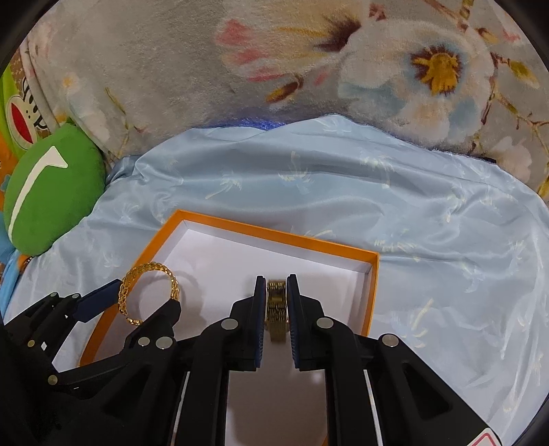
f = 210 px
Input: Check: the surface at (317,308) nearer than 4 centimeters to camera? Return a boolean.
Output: false
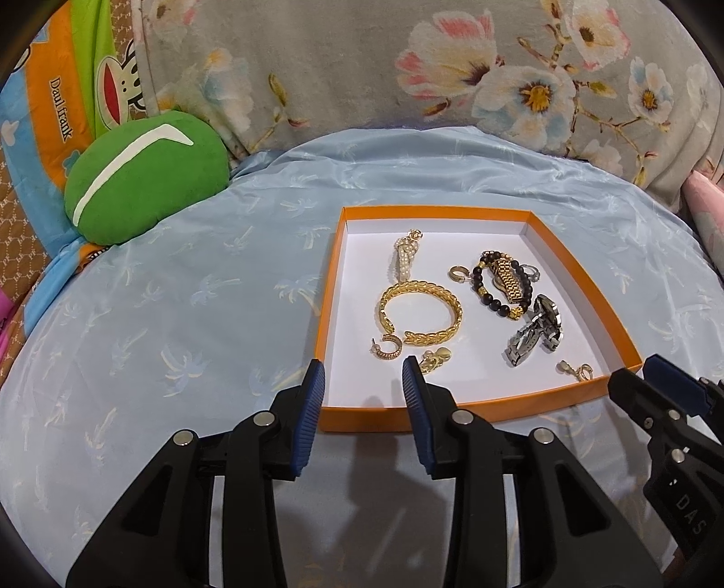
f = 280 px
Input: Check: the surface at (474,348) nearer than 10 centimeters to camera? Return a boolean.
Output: false
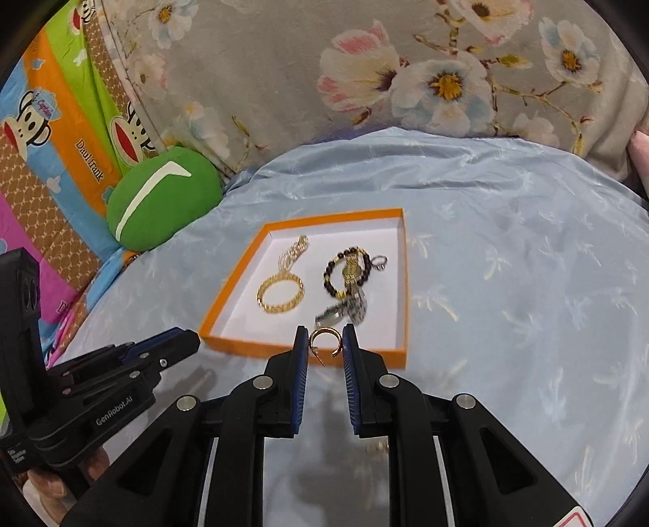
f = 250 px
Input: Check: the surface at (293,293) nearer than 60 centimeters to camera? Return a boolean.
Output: true
